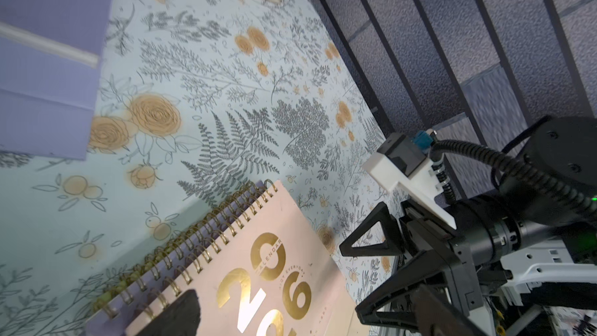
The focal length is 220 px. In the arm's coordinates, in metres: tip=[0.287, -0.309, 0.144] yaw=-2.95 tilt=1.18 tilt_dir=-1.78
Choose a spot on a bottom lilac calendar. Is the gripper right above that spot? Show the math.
Bottom lilac calendar: at (100, 334)
Spot straight below the gripper: (212, 305)
Error right in the picture ≈ -0.055 m
Error up in the picture ≈ -0.014 m
Picture right, in the arm's axes = (cos(yaw), sin(yaw)) = (cos(-2.95), sin(-2.95)) = (-0.982, -0.190)
Picture up, in the arm's axes = (-sin(yaw), cos(yaw)) = (0.190, -0.982)
Move = error right · picture right + error up · picture up = -0.055 · (-0.982, -0.190) + (-0.014) · (0.190, -0.982) = (0.051, 0.024) m
Goal = tip + move = (0.287, -0.309) + (0.051, 0.024) = (0.338, -0.285) m
Length of the move = √(0.051² + 0.024²) = 0.056 m
Lined up (within 0.02 m)? 0.056 ≥ 0.02, so no
